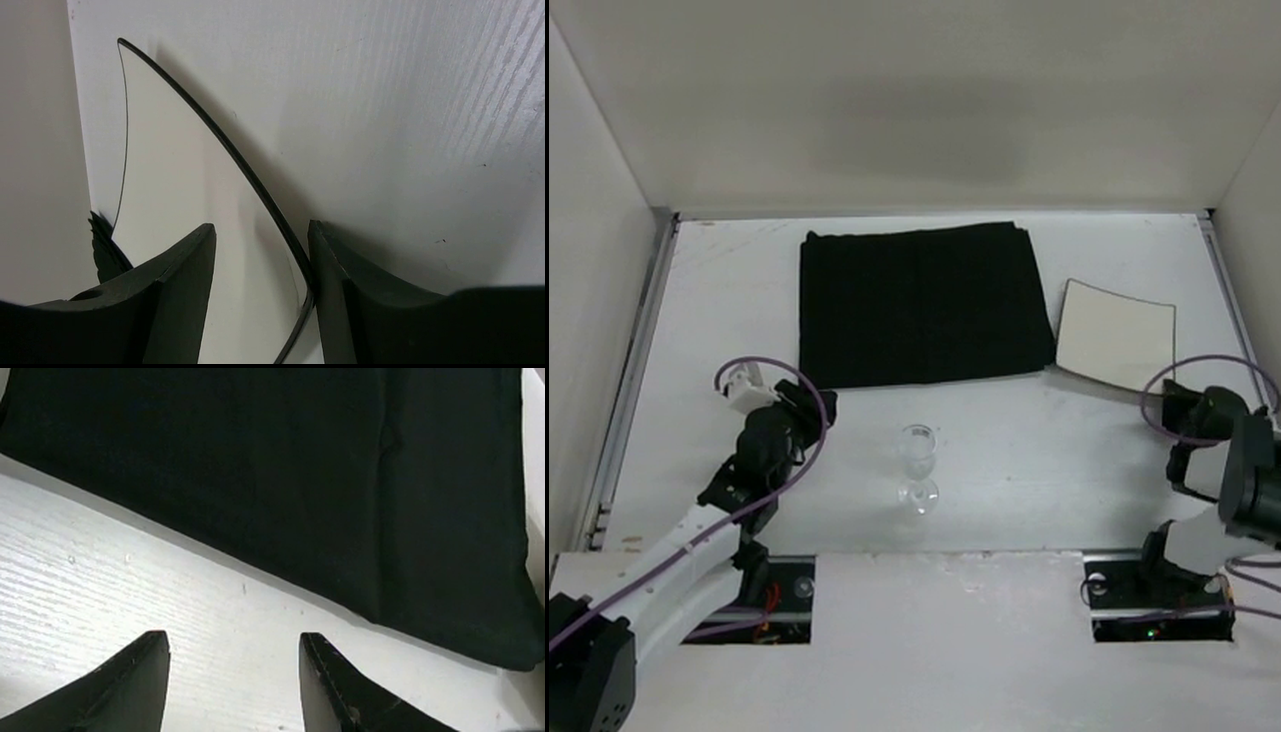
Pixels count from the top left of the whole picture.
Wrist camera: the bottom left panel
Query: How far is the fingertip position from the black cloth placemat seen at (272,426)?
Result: about 15.7 cm
